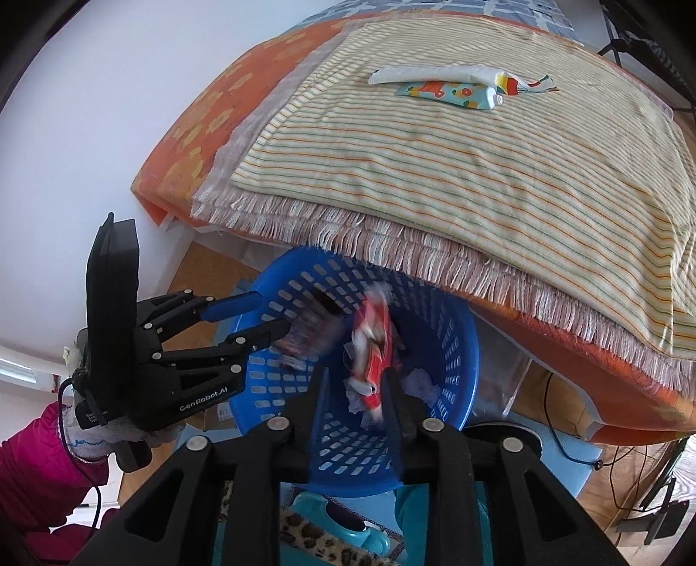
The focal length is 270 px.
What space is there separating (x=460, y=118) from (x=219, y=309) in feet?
0.88

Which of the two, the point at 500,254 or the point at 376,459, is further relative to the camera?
the point at 376,459

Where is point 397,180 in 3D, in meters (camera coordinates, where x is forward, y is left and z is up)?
(0.192, -0.037, 0.078)

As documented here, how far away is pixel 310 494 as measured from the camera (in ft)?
1.34

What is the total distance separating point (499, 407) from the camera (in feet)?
1.18

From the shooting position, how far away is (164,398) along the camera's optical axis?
11.1 cm

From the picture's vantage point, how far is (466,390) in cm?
17.9

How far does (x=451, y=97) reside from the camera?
0.20 metres

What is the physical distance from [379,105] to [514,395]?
45.9 centimetres

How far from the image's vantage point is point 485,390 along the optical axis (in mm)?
380

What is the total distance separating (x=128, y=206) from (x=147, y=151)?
17.3cm

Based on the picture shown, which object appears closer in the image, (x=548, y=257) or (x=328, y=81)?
(x=548, y=257)

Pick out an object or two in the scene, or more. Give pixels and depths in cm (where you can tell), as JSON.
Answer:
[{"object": "basket", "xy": [457, 335]}, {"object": "colourful tube", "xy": [449, 93], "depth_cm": 19.7}, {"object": "white tube", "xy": [436, 75]}, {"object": "red carton", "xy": [375, 344]}]

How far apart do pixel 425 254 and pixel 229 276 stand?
0.62 metres

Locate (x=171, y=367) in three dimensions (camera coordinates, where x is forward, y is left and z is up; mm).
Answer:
(133, 109, -50)

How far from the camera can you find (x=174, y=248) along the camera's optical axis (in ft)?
2.48

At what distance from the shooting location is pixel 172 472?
0.156 feet

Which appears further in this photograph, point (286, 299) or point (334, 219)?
point (286, 299)
